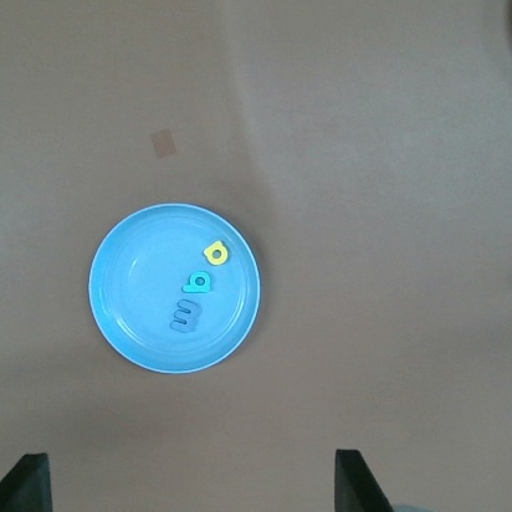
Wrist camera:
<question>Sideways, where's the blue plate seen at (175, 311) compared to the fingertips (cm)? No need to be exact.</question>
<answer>left by 5 cm</answer>
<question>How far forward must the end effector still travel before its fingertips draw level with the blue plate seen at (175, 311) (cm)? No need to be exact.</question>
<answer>41 cm</answer>
